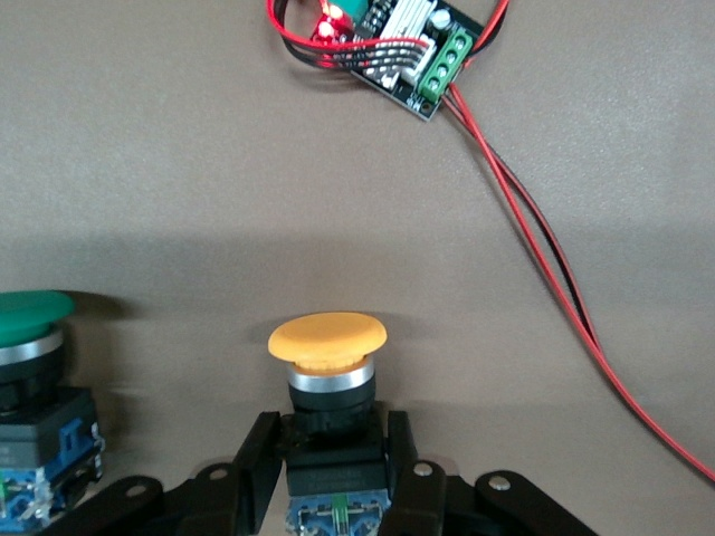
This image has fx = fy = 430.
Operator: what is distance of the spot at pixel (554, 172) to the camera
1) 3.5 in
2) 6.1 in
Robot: 2)
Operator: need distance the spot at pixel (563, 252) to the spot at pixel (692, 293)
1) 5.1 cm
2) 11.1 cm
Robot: 1)
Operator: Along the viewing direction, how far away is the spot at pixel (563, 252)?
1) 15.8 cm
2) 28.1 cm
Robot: 1)
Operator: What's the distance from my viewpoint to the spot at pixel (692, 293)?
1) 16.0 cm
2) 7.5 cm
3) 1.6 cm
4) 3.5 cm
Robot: 1)
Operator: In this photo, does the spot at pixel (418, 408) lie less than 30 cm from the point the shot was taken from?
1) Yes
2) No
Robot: 1)
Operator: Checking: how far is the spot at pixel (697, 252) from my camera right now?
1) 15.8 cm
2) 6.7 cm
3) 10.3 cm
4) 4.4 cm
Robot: 1)
